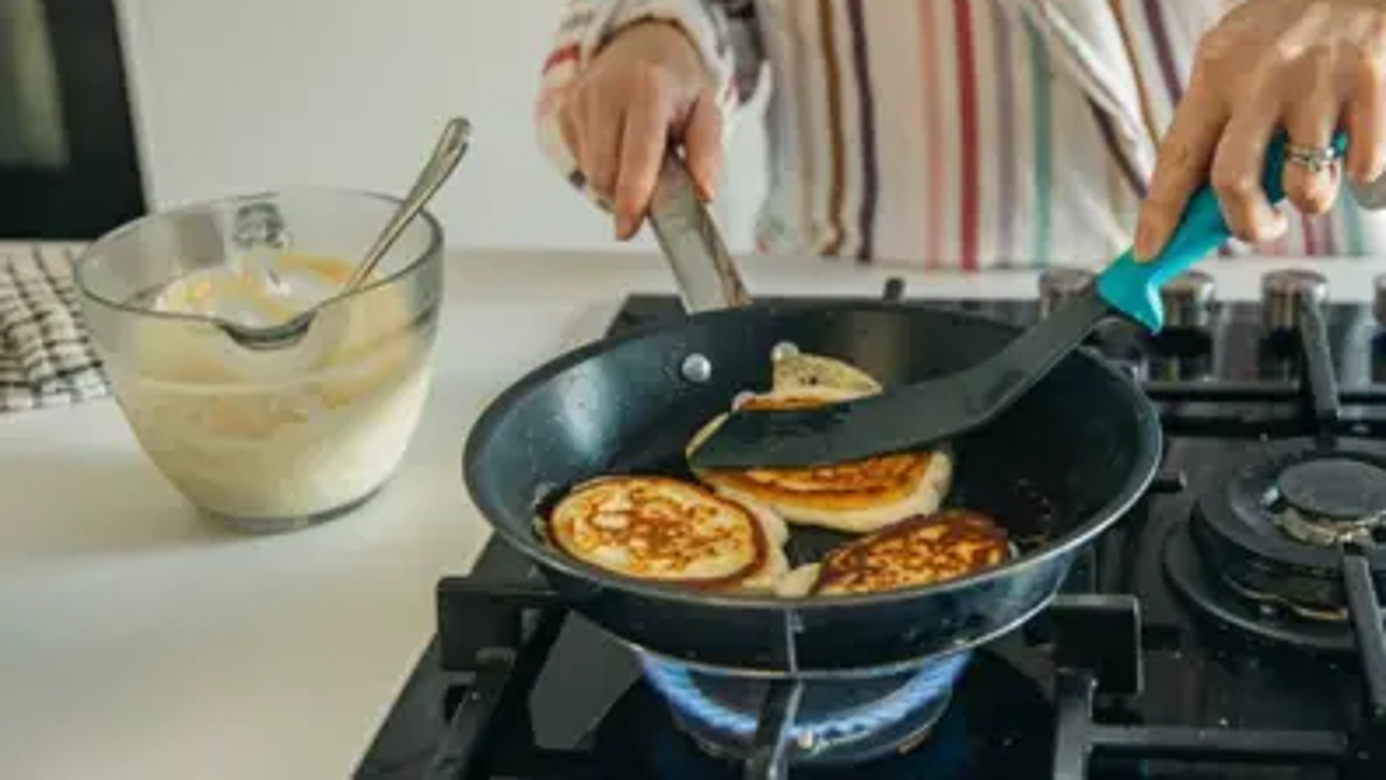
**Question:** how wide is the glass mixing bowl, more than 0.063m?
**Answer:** yep

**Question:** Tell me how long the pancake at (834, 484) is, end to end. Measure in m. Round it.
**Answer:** It's about 0.1m long.

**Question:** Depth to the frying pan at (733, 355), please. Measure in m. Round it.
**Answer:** The frying pan at (733, 355) sits about 1.4m away.

